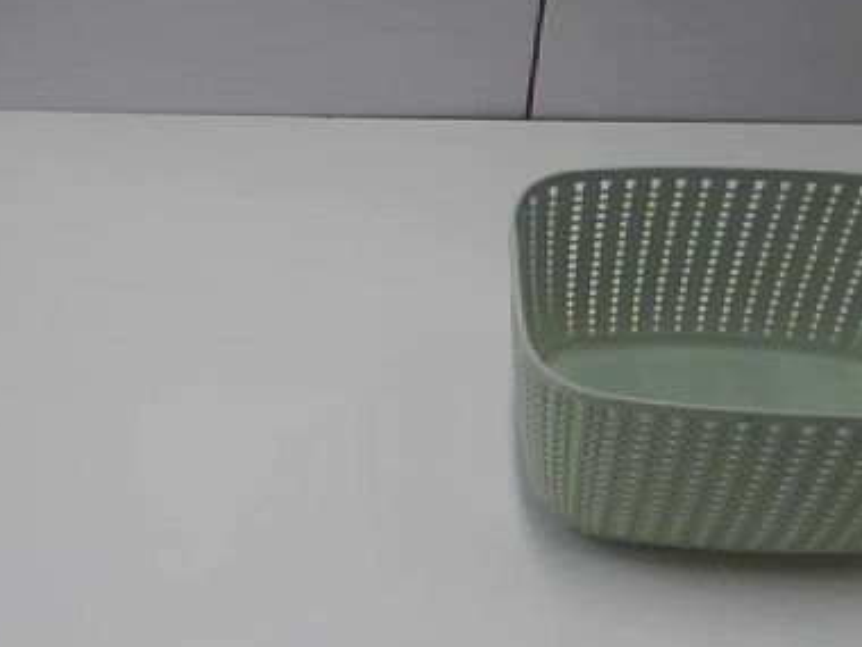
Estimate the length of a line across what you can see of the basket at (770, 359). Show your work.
Physical size ~ 17.1 cm
Edge pixels: (806, 173), (806, 550)
Apparent size = 550 - 173 = 377 px
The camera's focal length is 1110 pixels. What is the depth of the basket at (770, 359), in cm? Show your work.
Depth = focal length * physical size / apparent size = 1110 * 17.1 / 377 = 50.3 cm
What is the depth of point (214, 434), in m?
0.514
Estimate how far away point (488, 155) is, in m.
0.685
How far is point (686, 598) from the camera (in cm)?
44.7
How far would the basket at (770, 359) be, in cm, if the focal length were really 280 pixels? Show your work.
Depth = focal length * physical size / apparent size = 280 * 17.1 / 377 = 12.7 cm
